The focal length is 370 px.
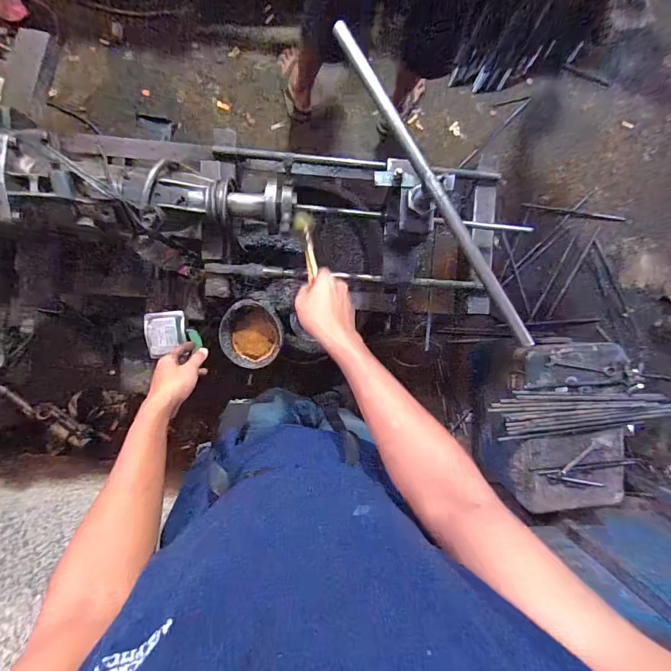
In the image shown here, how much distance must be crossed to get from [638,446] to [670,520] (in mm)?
300

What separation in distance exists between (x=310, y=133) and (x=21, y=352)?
4.149ft

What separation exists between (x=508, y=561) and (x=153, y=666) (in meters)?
0.268

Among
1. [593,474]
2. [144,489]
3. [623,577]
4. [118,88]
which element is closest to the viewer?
[144,489]

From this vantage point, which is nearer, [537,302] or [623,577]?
[623,577]

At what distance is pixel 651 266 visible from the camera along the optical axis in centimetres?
149.7

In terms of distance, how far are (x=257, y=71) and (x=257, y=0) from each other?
0.699ft

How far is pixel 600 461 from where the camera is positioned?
108.1 cm

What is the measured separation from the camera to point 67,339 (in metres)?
1.237

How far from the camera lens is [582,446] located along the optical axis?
1090 millimetres

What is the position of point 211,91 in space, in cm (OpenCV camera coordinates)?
(-43.6, -85.8, 129.2)

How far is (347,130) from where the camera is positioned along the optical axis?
4.697ft

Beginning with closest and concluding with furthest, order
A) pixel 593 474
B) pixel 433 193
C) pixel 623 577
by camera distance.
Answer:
1. pixel 433 193
2. pixel 623 577
3. pixel 593 474

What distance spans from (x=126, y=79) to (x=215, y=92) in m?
0.296

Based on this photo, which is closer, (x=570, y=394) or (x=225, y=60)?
(x=570, y=394)

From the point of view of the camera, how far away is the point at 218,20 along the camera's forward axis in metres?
1.297

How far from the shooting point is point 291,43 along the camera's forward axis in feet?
4.238

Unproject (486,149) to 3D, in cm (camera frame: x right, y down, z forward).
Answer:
(61.9, -76.2, 150.4)

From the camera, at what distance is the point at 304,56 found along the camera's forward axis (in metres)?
1.265

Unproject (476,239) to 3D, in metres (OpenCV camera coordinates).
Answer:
(0.266, -0.181, 0.693)

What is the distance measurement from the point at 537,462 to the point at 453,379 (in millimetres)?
424

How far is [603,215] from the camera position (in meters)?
1.406
